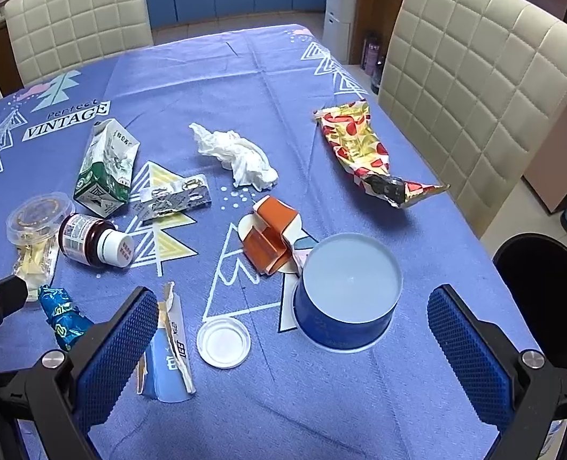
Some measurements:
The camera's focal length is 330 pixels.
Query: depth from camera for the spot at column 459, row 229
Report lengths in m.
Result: 0.306 metres
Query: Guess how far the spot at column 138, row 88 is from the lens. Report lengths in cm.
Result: 46.2 centimetres
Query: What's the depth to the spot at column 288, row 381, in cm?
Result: 22.8 centimetres
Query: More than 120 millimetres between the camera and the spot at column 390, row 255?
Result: yes
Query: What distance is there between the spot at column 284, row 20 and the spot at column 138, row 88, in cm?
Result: 271.8 centimetres
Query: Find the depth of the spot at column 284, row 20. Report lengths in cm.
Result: 258.1 centimetres
